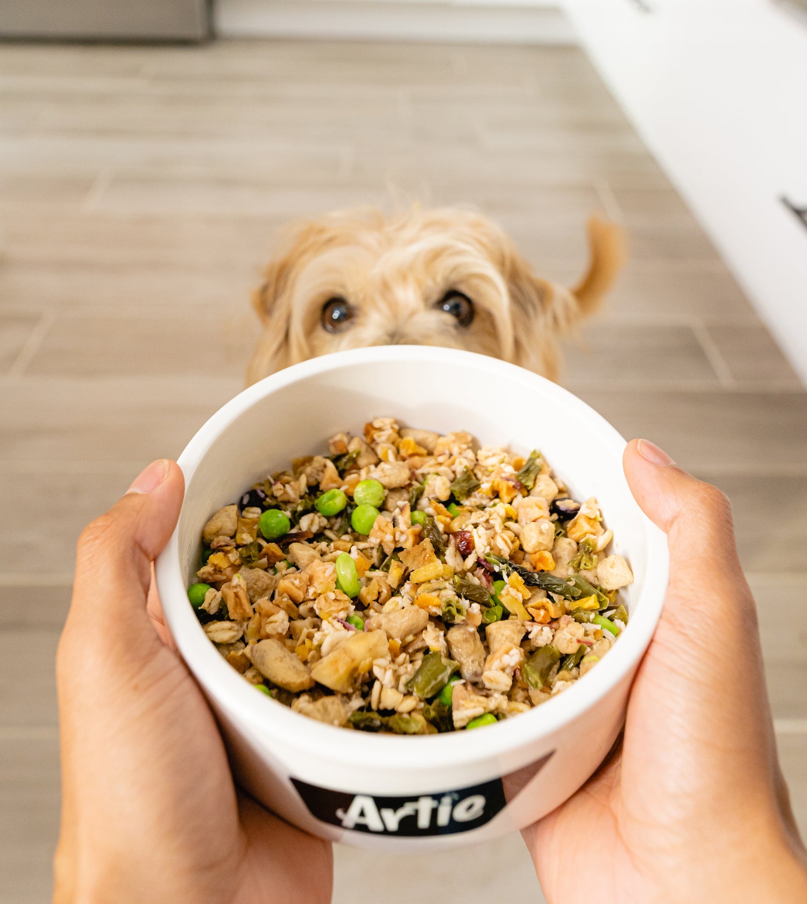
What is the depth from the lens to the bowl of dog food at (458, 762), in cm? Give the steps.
Edge pixels: (155, 576), (668, 576)
True size across the line of sight: about 14.2 cm
Size in pixels = 668 - 155 = 513 px
Focal length: about 1140 px
Distance = focal length * true size / size in pixels = 1140 * 14.2 / 513 = 31.6 cm
